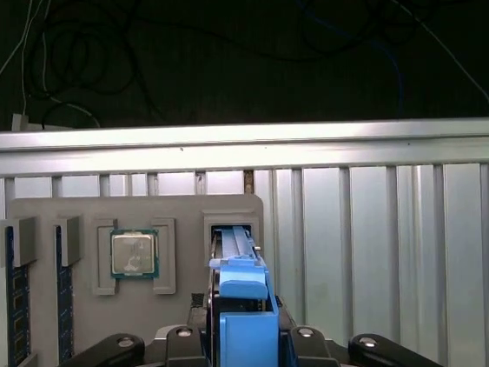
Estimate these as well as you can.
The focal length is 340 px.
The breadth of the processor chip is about four centimetres.
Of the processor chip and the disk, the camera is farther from the processor chip.
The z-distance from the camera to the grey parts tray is twenty-eight centimetres.
